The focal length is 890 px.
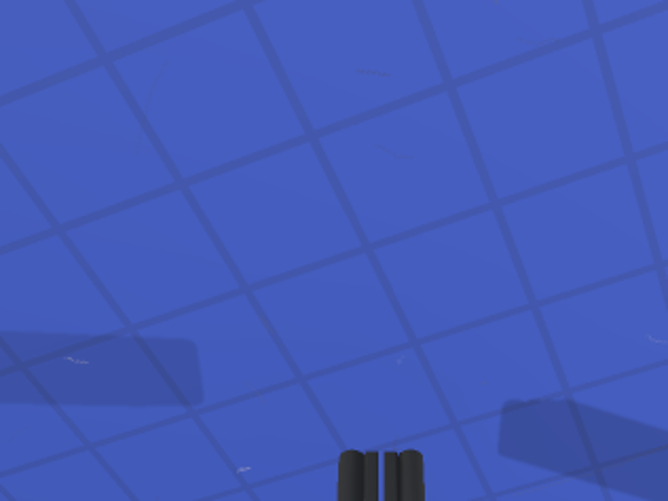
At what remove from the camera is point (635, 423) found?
181 millimetres

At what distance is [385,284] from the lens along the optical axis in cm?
16.2

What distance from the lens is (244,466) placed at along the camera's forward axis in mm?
190

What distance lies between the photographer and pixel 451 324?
0.548 feet

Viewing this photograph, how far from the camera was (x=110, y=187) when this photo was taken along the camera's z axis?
0.500ft

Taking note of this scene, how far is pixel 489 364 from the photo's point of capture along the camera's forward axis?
0.566 ft

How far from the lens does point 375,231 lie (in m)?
0.156
